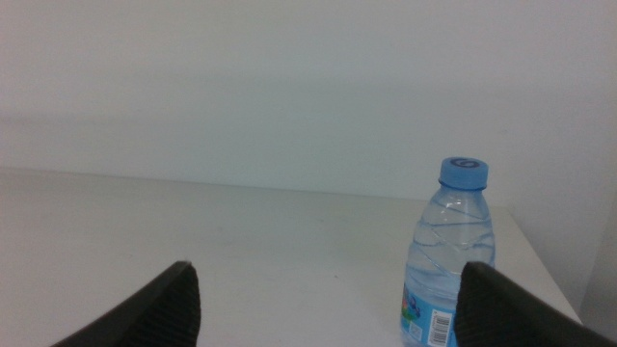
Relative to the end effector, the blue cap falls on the right.
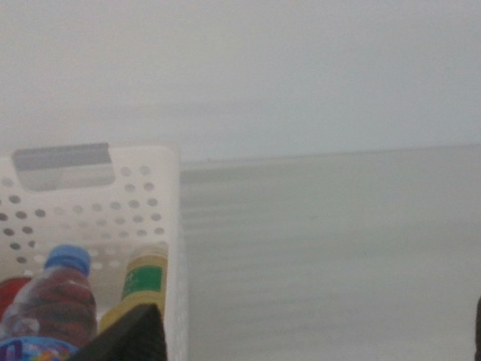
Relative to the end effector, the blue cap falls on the left.
